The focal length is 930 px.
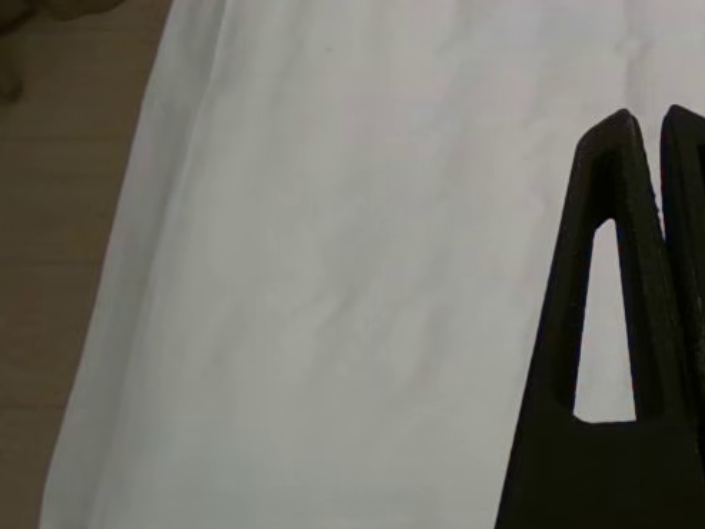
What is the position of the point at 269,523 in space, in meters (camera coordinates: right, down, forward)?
(-0.043, 0.147, 0.569)

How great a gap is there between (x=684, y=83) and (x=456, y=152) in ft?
0.56

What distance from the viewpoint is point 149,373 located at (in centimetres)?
62.4

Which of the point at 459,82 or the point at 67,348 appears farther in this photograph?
the point at 67,348

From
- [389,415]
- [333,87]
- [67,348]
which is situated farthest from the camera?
[67,348]

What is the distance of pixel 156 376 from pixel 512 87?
30.1 cm

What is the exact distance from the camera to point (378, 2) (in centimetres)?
71.0

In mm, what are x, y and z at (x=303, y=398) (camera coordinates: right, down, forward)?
(-26, 80, 593)

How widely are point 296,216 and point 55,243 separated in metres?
0.90

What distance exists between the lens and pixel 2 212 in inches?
59.67

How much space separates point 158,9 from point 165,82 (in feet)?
3.19

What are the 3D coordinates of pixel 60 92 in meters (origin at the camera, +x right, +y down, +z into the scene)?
(-0.450, -0.279, 1.591)

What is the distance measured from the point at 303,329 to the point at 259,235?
0.08 metres

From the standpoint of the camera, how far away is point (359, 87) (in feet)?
2.23

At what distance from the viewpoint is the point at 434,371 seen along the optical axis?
22.82 inches

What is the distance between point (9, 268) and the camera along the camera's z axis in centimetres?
146.6

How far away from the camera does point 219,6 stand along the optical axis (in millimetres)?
738

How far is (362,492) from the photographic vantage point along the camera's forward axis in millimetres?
562

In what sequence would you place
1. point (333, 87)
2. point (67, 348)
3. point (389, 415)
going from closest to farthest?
point (389, 415)
point (333, 87)
point (67, 348)

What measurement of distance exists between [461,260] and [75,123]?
1.09 m

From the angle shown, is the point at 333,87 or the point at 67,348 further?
the point at 67,348

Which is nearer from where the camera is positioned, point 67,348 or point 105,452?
point 105,452

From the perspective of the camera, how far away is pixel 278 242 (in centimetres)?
64.1
